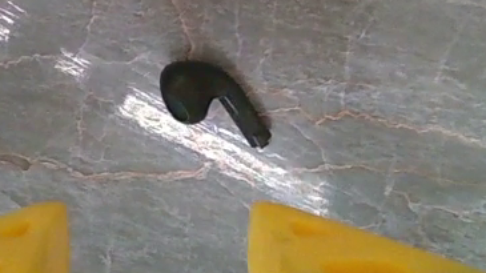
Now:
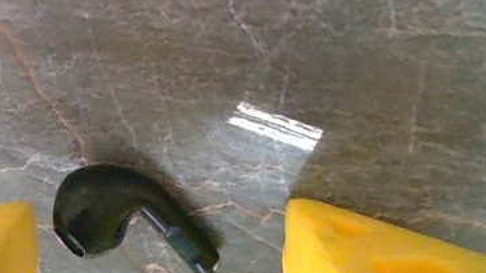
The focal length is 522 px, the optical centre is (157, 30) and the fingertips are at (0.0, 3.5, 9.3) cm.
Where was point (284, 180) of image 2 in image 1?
[343, 94]
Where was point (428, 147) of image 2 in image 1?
[446, 80]
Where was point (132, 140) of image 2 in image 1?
[237, 50]
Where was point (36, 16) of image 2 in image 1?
out of view
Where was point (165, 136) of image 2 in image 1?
[266, 50]
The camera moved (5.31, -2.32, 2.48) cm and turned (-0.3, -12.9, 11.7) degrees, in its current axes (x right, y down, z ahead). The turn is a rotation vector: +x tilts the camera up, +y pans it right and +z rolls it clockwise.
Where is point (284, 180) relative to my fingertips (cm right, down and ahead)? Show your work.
In image 1: (343, 94)
Lens distortion: small
With the camera's turn undone = (343, 94) rotated by (0.3, 12.9, -11.7) degrees = (499, 42)
Disparity in x = 499 − 284 = 215 px
Pixels from centre = 499 − 157 = 342 px
Depth = (focal length × move right − pixels from centre × move ahead) / disparity = (522 × 5.31 − 342 × 2.48) / 215 = (2771.82 − 848.16) / 215 = 1923.66 / 215 = 8.9 cm
Right of the camera = (x − centre x) × depth / focal length = (284 − 157) × 8.9 / 522 = 2.2 cm
Down from the camera = (y − centre y) × depth / focal length = (180 − 30) × 8.9 / 522 = 2.6 cm
Offset = (right, down, depth) − fingertips = (2.2, 2.6, 8.9) − (0.0, 3.5, 9.3) = (2.2, -0.9, -0.4) cm
Would closing now pinch that exact spot? maybe
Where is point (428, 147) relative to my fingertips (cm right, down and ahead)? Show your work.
In image 1: (446, 80)
Lens distortion: small
With the camera's turn undone = (446, 80) rotated by (0.3, 12.9, -11.7) degrees = (629, 2)
Disparity in x = 629 − 428 = 201 px
Pixels from centre = 629 − 157 = 472 px
Depth = (focal length × move right − pixels from centre × move ahead) / disparity = (522 × 5.31 − 472 × 2.48) / 201 = (2771.82 − 1170.56) / 201 = 1601.26 / 201 = 8.0 cm
Right of the camera = (x − centre x) × depth / focal length = (428 − 157) × 8.0 / 522 = 4.2 cm
Down from the camera = (y − centre y) × depth / focal length = (147 − 30) × 8.0 / 522 = 1.8 cm
Offset = (right, down, depth) − fingertips = (4.2, 1.8, 8.0) − (0.0, 3.5, 9.3) = (4.2, -1.7, -1.3) cm
Would closing now pinch that exact spot? no
